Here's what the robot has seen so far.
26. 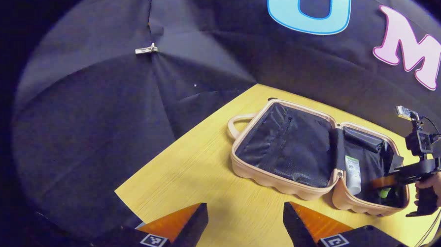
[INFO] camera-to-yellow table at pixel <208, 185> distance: 32.6 centimeters
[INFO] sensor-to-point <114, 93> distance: 50.5 centimeters
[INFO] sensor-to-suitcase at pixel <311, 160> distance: 30.1 centimeters
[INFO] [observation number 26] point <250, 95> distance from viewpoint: 68.3 centimeters
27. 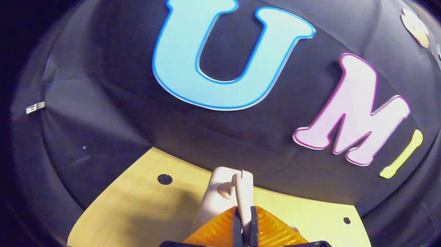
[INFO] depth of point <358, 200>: 47.3 centimeters
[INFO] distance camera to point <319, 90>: 30.7 centimeters
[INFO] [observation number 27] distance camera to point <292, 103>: 33.6 centimeters
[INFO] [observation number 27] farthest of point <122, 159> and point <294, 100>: point <122, 159>
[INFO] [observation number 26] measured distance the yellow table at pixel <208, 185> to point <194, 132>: 20.4 centimeters
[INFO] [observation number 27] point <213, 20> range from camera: 26.3 centimeters
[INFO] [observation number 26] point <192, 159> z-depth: 38.8 centimeters
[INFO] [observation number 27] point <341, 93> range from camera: 29.4 centimeters
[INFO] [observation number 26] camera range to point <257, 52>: 60.4 centimeters
